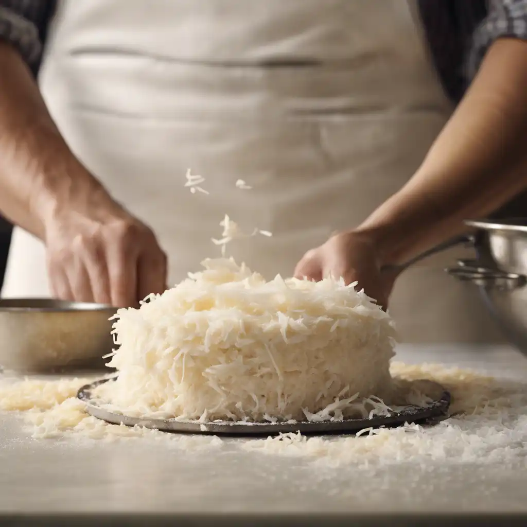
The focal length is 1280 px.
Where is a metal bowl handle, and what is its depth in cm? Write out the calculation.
Location: (432, 252)
Edges: (382, 270), (474, 236)
Apparent size = sqrt((474 - 382)**2 + (270 - 236)**2) = 98 px
True size ~ 7.9 cm
Distance = focal length * true size / apparent size = 1280 * 7.9 / 98 = 103.2 cm
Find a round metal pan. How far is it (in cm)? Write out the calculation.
Location: (269, 429)
Edges: (87, 410), (440, 418)
Apparent size = sqrt((440 - 87)**2 + (418 - 410)**2) = 353 px
True size ~ 23.4 cm
Distance = focal length * true size / apparent size = 1280 * 23.4 / 353 = 84.8 cm
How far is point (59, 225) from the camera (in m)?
1.173
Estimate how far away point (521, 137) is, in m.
1.181
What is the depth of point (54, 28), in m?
1.415
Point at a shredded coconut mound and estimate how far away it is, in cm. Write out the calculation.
Location: (249, 349)
Edges: (115, 353), (393, 345)
Apparent size = sqrt((393 - 115)**2 + (353 - 345)**2) = 278 px
True size ~ 19.0 cm
Distance = focal length * true size / apparent size = 1280 * 19.0 / 278 = 87.5 cm
